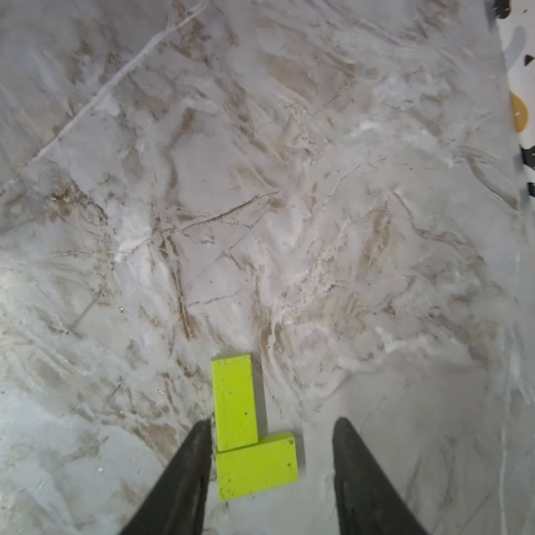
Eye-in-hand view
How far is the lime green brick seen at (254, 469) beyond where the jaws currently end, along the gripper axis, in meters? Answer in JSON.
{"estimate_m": 0.072}
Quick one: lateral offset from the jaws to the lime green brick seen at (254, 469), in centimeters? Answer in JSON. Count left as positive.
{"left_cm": 1.5}
